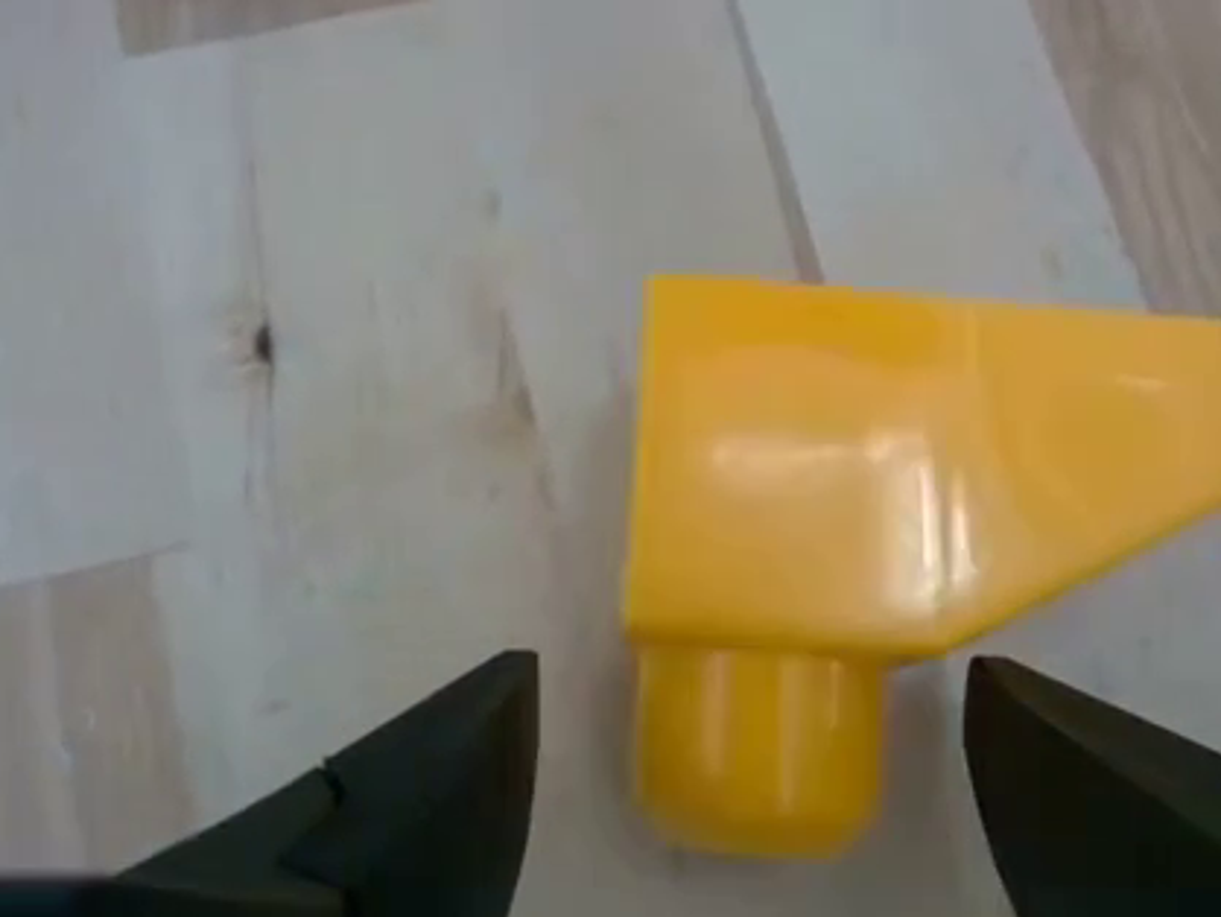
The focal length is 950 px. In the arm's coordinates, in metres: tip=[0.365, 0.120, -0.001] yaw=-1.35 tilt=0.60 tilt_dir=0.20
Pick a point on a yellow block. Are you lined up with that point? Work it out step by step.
Yellow block: at (901, 512)
Going straight down, the gripper lands at: (757, 691)
Gap right in the image ≈ 0.012 m
Gap up in the image ≈ 0.016 m
Image right, in the arm's axes = (cos(yaw), sin(yaw)) = (cos(-1.35), sin(-1.35)) = (0.219, -0.976)
Image up, in the arm's axes = (-sin(yaw), cos(yaw)) = (0.976, 0.219)
Move = gap right × image right + gap up × image up = 0.012 × (0.219, -0.976) + 0.016 × (0.976, 0.219) = (0.018, -0.008) m
Target = tip + move = (0.365, 0.120) + (0.018, -0.008) = (0.383, 0.112) m
Distance to move = √(0.018² + (-0.008)²) = 0.01970 m
Lined up (within 0.02 m)? 0.01970 < 0.02, so yes
